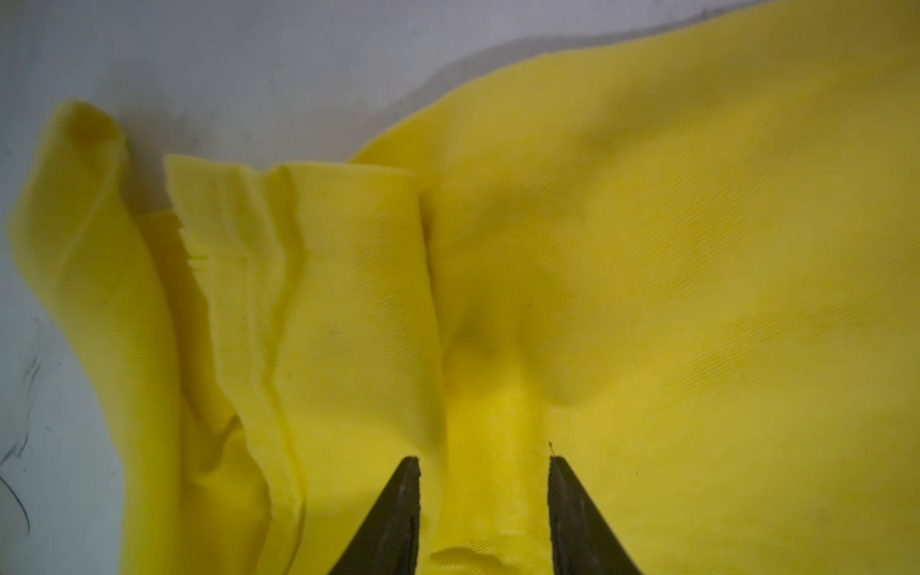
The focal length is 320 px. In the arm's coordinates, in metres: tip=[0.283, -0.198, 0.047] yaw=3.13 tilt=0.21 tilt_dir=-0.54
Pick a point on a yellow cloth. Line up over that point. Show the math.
Yellow cloth: pixel (608, 262)
Spot straight below the gripper: (476, 413)
Gap right in the picture ≈ 0.038 m
Gap up in the picture ≈ 0.054 m
Picture right, in the arm's axes = (cos(yaw), sin(yaw)) = (cos(3.13), sin(3.13)) = (-1.000, 0.012)
Picture up, in the arm's axes = (-sin(yaw), cos(yaw)) = (-0.012, -1.000)
Move = gap right × picture right + gap up × picture up = 0.038 × (-1.000, 0.012) + 0.054 × (-0.012, -1.000) = (-0.039, -0.054) m
Target = tip + move = (0.283, -0.198) + (-0.039, -0.054) = (0.244, -0.252) m
Distance to move = √((-0.039)² + (-0.054)²) = 0.067 m
Lined up already (within 0.02 m)? 0.067 ≥ 0.02, so no
